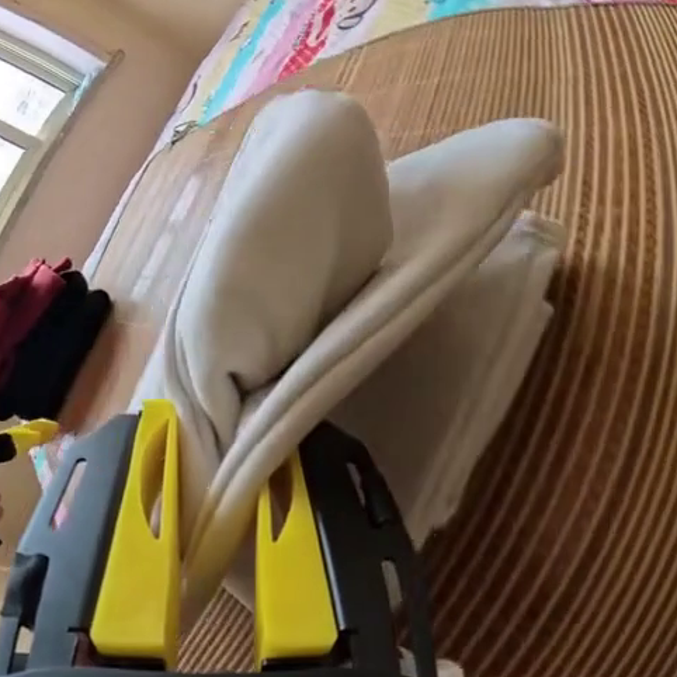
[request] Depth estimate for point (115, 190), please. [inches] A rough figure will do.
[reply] Roughly 57 in.
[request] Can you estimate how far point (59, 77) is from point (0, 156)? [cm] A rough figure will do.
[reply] Around 47 cm.
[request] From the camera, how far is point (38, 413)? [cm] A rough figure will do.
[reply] That's 57 cm.
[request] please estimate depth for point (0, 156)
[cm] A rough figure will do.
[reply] Estimated at 119 cm.
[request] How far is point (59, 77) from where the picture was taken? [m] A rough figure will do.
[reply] 1.31 m, roughly.
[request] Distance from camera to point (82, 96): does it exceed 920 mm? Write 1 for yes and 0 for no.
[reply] 1
